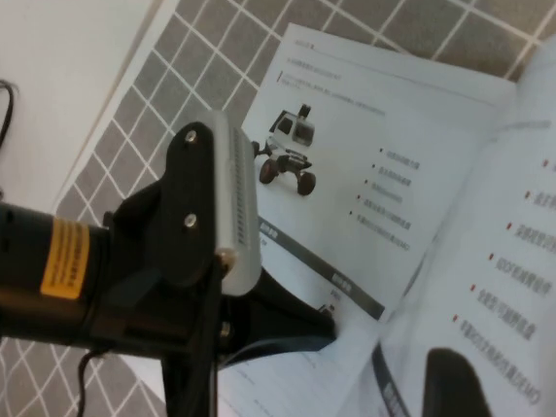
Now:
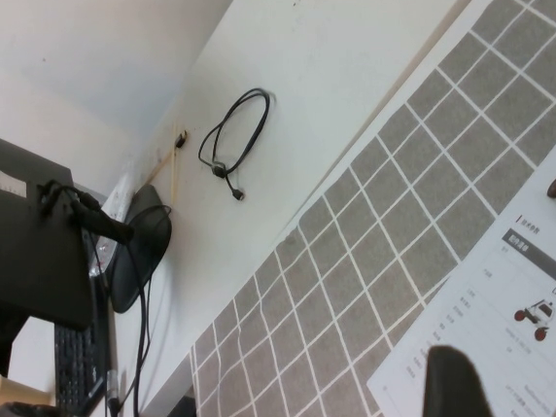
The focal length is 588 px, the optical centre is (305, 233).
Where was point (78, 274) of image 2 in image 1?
out of view
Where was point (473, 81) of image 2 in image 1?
[183, 60]
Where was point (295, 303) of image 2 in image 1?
hidden
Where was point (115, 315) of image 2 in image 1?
out of view
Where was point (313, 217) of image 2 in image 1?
[68, 205]
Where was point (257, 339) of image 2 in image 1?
hidden
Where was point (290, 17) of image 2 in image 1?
[17, 0]
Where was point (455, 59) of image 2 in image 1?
[166, 40]
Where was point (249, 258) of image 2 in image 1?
hidden
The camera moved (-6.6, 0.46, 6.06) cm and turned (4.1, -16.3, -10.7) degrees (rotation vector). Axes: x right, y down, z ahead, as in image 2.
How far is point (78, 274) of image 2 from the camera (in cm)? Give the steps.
Match in image 1: out of view, so can't triangulate
Depth ≈ 81.3 cm
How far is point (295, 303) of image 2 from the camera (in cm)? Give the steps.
Match in image 1: hidden, so can't triangulate
Depth ≈ 56.5 cm
